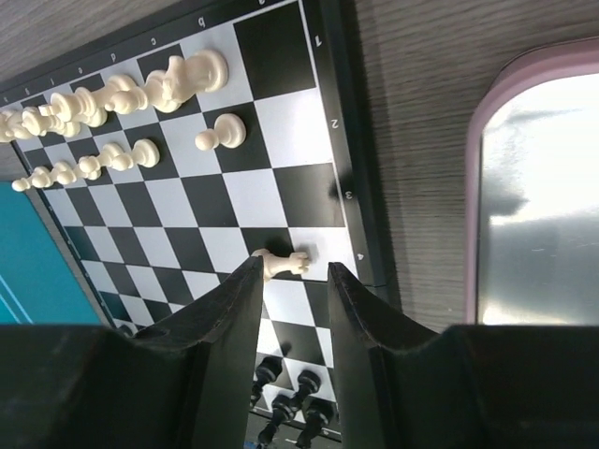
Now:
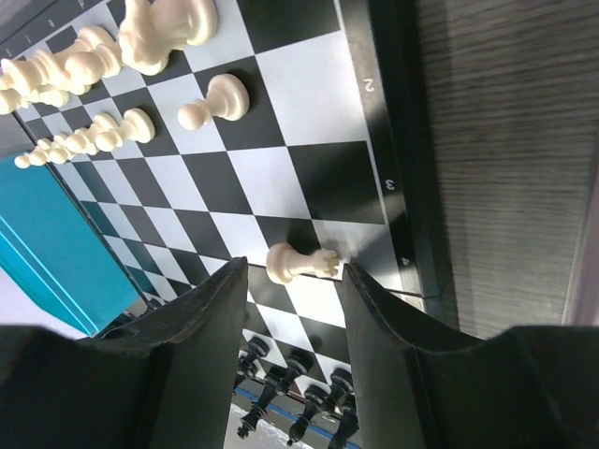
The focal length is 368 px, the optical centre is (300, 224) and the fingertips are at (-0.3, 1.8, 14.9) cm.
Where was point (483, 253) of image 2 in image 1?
[417, 251]
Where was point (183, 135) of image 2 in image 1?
[184, 161]
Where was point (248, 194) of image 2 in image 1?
[236, 209]
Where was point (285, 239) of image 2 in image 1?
[263, 246]
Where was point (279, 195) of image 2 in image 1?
[262, 208]
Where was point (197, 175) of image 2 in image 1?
[192, 195]
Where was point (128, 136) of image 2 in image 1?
[138, 160]
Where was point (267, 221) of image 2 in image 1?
[250, 231]
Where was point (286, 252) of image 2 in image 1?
[266, 255]
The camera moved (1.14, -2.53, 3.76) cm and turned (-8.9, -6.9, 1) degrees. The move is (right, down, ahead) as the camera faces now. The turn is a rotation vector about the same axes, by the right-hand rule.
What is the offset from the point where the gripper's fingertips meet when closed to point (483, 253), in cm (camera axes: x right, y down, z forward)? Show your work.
In image 1: (417, 251)
Lens distortion: small
With the camera's turn undone = (417, 251) rotated by (8.9, 6.9, -1) degrees = (468, 191)
Disparity in y = 191 - 253 = -62 px
Pixels from centre = 191 - 224 = -33 px
Depth = (focal length × move down - pixels from centre × move ahead) / disparity = (368 × (-2.53) - (-33) × 3.76) / (-62) = (-931.04 - (-124.08)) / (-62) = -806.96 / (-62) = 13.0 cm
Right of the camera = (x - centre x) × depth / focal length = (483 - 300) × 13.0 / 368 = 6.5 cm
Down from the camera = (y - centre y) × depth / focal length = (253 - 224) × 13.0 / 368 = 1.0 cm
From the fingertips = (right, down, depth) - fingertips = (6.5, 1.0, 13.0) - (-0.3, 1.8, 14.9) = (6.8, -0.8, -1.9) cm
Would closing now pinch that exact spot? no
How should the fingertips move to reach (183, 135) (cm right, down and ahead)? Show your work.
In image 1: (184, 161)
Lens distortion: small
With the camera's turn undone = (184, 161) rotated by (8.9, 6.9, -1) degrees = (226, 105)
Disparity in x = 226 - 183 = 43 px
Pixels from centre = 226 - 300 = -74 px
Depth = (focal length × move right - pixels from centre × move ahead) / disparity = (368 × 1.14 - (-74) × 3.76) / 43 = (419.52 - (-278.24)) / 43 = 697.76 / 43 = 16.2 cm
Right of the camera = (x - centre x) × depth / focal length = (183 - 300) × 16.2 / 368 = -5.2 cm
Down from the camera = (y - centre y) × depth / focal length = (135 - 224) × 16.2 / 368 = -3.9 cm
From the fingertips = (right, down, depth) - fingertips = (-5.2, -3.9, 16.2) - (-0.3, 1.8, 14.9) = (-4.9, -5.7, 1.3) cm
Would closing now pinch that exact spot? no
